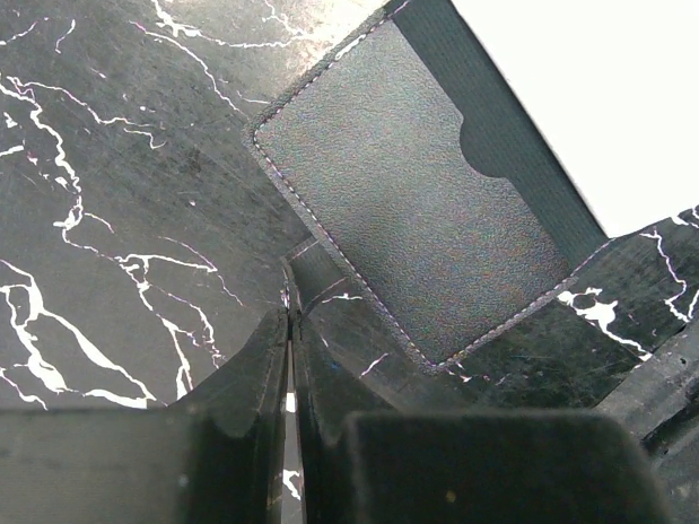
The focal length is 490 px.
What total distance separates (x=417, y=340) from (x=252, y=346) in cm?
8.7

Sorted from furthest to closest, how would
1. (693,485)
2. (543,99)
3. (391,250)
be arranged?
(693,485), (391,250), (543,99)

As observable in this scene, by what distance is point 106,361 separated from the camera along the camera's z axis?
200 millimetres

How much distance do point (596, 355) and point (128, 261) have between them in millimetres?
177

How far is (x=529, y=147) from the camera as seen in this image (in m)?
0.158

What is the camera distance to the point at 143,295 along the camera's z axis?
0.620ft

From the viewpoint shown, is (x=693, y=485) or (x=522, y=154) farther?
(x=693, y=485)

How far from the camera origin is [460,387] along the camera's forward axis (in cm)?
18.8

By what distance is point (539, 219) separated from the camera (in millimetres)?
165

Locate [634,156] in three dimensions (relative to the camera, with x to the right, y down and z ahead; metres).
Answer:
(0.078, -0.029, 0.143)

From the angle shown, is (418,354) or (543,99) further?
(418,354)

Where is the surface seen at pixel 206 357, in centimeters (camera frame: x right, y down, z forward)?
(-5.9, 3.9, 19.4)

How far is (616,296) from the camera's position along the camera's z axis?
173 millimetres

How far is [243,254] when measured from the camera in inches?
7.10

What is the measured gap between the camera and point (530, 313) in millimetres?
175

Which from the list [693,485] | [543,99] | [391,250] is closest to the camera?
[543,99]

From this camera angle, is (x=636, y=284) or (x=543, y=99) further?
(x=636, y=284)

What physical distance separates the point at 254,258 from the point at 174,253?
3.2 cm

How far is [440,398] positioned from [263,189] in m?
0.103

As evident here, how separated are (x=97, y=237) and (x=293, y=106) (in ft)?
0.306

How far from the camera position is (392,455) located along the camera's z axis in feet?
0.104

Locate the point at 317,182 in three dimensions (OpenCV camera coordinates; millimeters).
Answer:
(-11, -27, 169)

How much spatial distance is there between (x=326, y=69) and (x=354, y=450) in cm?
14.7
